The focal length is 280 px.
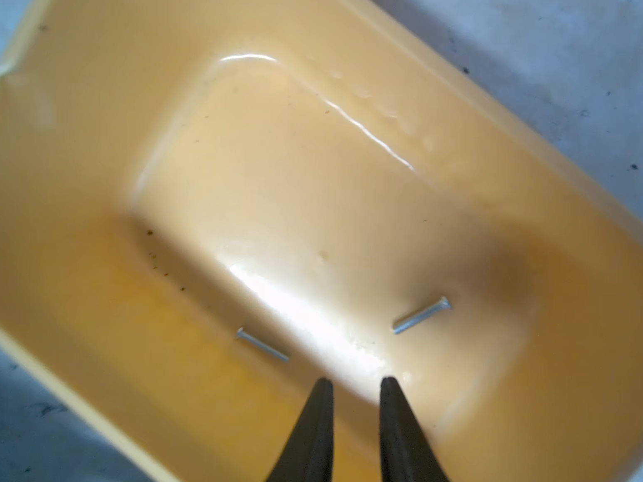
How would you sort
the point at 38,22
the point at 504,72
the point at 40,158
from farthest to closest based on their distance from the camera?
1. the point at 504,72
2. the point at 40,158
3. the point at 38,22

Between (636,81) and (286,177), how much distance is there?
18.7 cm

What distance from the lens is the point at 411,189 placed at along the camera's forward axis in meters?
0.14

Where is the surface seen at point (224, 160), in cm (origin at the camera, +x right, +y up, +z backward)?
(-5.3, 4.2, -16.0)

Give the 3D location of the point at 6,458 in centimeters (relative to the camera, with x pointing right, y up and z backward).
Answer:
(-20.2, -13.0, -19.7)

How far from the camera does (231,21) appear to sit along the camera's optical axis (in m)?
0.13

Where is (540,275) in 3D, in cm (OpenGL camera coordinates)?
(11.2, -1.6, -13.5)

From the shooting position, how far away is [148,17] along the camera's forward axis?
0.11 meters

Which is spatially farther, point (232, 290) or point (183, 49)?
point (232, 290)

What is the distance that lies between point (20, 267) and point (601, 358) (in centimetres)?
23.1

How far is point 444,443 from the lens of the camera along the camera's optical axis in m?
0.15

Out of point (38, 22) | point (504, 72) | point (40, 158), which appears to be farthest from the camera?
point (504, 72)

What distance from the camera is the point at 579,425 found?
102 millimetres

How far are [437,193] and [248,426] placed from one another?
139 mm

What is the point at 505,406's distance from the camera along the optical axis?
0.14m

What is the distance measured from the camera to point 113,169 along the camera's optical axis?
149 mm

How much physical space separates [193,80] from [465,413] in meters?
0.22

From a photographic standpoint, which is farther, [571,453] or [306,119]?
[306,119]

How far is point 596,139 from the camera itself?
135 millimetres

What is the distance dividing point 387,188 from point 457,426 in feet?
0.41

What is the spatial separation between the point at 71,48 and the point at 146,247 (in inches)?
3.65

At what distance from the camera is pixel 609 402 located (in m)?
0.10
